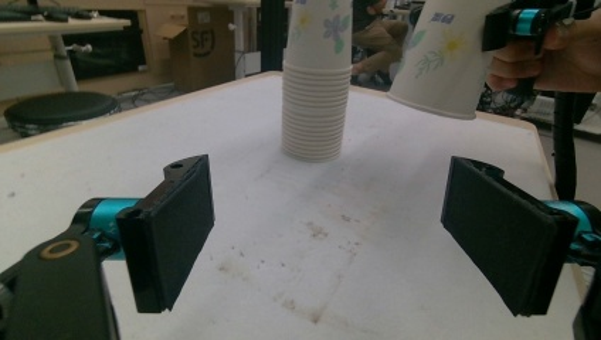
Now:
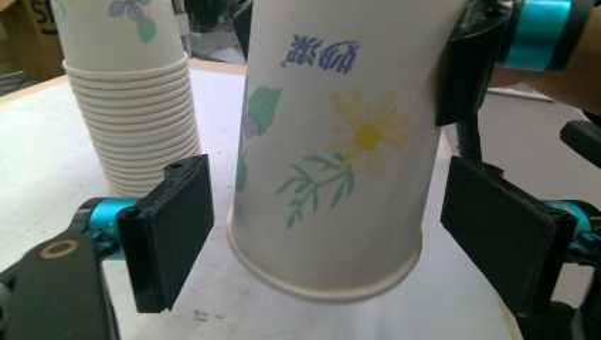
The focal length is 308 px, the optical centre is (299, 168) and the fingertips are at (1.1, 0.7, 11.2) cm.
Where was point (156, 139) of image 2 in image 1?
[325, 115]
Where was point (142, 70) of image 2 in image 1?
[330, 70]
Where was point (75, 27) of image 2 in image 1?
[302, 42]
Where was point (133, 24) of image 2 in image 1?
[333, 43]
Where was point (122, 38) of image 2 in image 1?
[325, 50]
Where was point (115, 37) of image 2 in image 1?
[322, 49]
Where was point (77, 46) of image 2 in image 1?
[299, 52]
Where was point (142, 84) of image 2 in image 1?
[327, 78]
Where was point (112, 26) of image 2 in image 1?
[322, 43]
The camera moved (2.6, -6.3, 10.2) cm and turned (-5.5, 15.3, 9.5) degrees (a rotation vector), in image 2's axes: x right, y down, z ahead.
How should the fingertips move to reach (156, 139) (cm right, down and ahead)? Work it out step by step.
In image 1: (325, 115)
Lens distortion: small
With the camera's turn undone = (325, 115) rotated by (5.5, -15.3, -9.5) degrees = (230, 86)
Parallax in x = 230 − 156 = 74 px
Pixels from centre = 230 − 299 = -69 px
Depth = (focal length × move right − pixels from centre × move ahead) ÷ parallax = (308 × 2.6 − (-69) × 10.2) ÷ 74 = (800.8 − (-703.8)) ÷ 74 = 1504.6 ÷ 74 = 20.3 cm
Right of the camera = (x − centre x) × depth ÷ focal length = (156 − 299) × 20.3 ÷ 308 = -9.4 cm
Down from the camera = (y − centre y) × depth ÷ focal length = (139 − 168) × 20.3 ÷ 308 = -1.9 cm
From the fingertips = (right, down, depth) − fingertips = (-9.4, -1.9, 20.3) − (1.1, 0.7, 11.2) = (-10.5, -2.6, 9.1) cm
Between the fingers? no
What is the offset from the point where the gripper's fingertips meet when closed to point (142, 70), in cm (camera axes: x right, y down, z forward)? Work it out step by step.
In image 1: (330, 70)
Lens distortion: small
With the camera's turn undone = (330, 70) rotated by (5.5, -15.3, -9.5) degrees = (227, 37)
Parallax in x = 227 − 142 = 85 px
Pixels from centre = 227 − 299 = -72 px
Depth = (focal length × move right − pixels from centre × move ahead) ÷ parallax = (308 × 2.6 − (-72) × 10.2) ÷ 85 = (800.8 − (-734.4)) ÷ 85 = 1535.2 ÷ 85 = 18.1 cm
Right of the camera ≈ -9.3 cm
Down from the camera ≈ -5.9 cm
From the fingertips = (right, down, depth) − fingertips = (-9.3, -5.9, 18.1) − (1.1, 0.7, 11.2) = (-10.4, -6.6, 6.9) cm
Between the fingers? no
